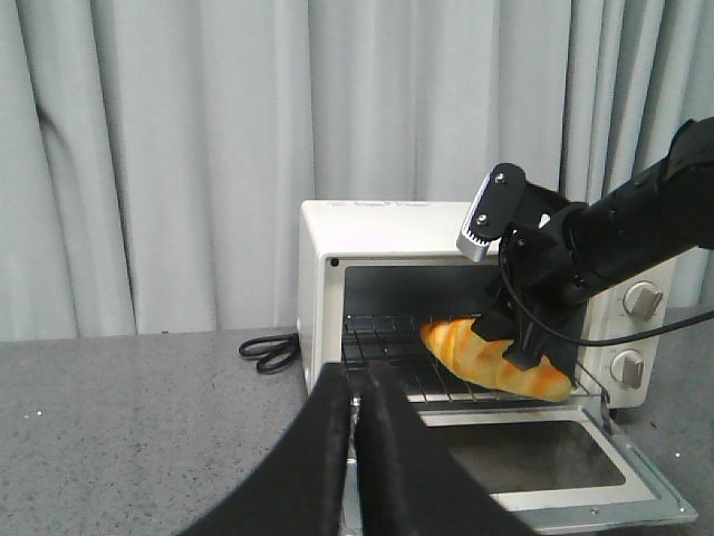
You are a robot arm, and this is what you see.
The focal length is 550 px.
In camera coordinates, the spot at pixel (209,497) has a depth of 47.3 centimetres.
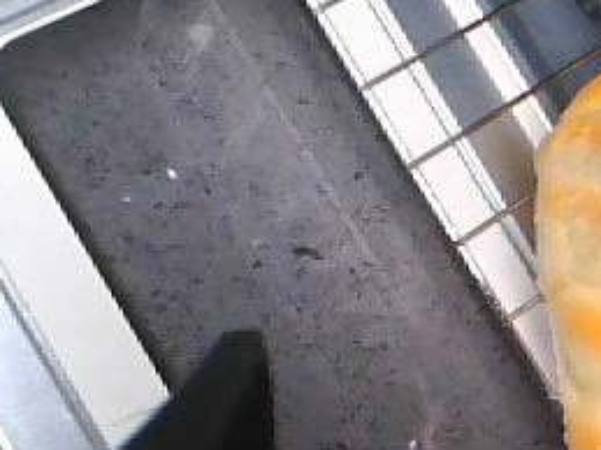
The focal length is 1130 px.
In camera coordinates, the spot at pixel (432,219) has a depth of 36.4 centimetres.
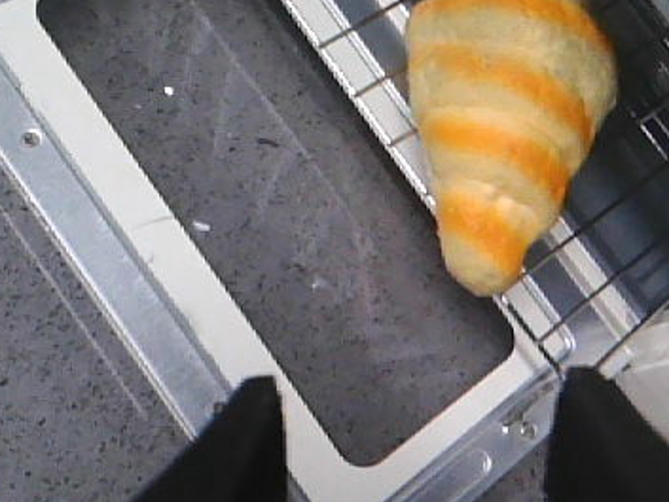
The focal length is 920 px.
In camera coordinates, the spot at pixel (169,300) has a depth of 34.2 centimetres.
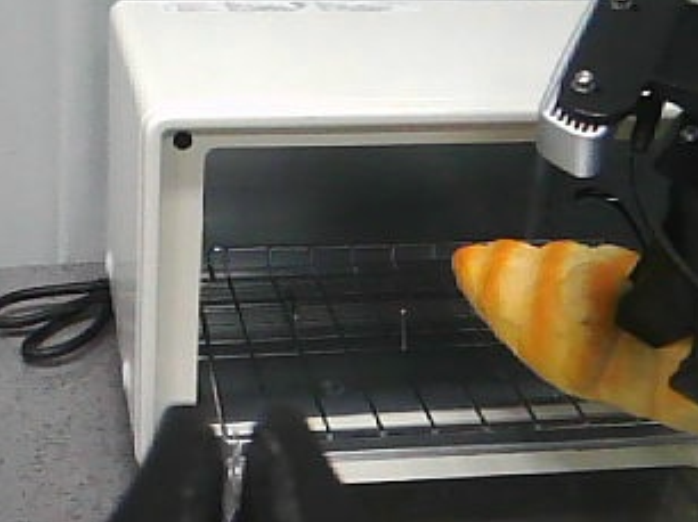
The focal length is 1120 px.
In camera coordinates, the spot at pixel (448,479) has a depth of 57.3 centimetres.
